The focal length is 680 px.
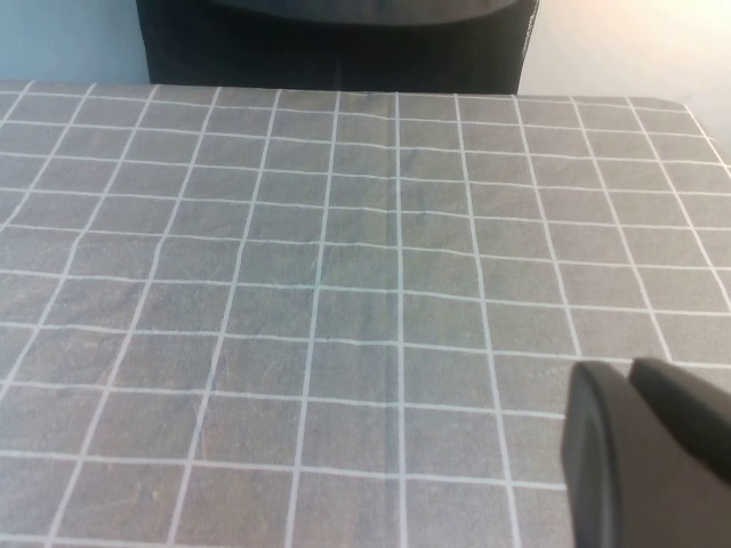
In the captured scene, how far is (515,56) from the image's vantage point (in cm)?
72.2

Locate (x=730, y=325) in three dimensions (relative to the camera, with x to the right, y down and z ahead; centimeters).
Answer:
(23.8, 2.8, 44.0)

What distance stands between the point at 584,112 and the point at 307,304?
0.364 meters

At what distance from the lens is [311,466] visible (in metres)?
0.343

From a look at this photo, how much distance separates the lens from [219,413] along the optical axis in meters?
0.364

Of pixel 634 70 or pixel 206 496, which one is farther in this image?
pixel 634 70

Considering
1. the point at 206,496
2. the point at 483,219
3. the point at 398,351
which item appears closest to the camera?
the point at 206,496

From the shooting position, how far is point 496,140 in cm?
59.3

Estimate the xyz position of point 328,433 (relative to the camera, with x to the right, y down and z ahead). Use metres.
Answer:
(-0.014, 0.079, 0.358)

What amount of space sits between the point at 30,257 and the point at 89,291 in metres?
0.056

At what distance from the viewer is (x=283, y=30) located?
683 mm

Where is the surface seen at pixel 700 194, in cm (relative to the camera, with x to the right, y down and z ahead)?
(27.5, -6.9, 55.2)

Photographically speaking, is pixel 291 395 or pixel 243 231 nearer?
pixel 291 395

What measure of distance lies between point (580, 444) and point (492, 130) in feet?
1.726

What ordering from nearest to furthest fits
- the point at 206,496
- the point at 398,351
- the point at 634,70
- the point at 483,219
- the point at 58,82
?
the point at 206,496
the point at 398,351
the point at 483,219
the point at 58,82
the point at 634,70

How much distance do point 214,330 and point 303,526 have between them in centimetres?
13.7

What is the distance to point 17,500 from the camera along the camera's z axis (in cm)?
32.3

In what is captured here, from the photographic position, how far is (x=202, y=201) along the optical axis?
50.4 centimetres

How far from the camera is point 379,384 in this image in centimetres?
38.4

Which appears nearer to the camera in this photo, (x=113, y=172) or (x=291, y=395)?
(x=291, y=395)

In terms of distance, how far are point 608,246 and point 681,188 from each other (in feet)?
0.376

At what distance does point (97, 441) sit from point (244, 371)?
0.083 m

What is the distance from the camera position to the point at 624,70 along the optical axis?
79.6cm
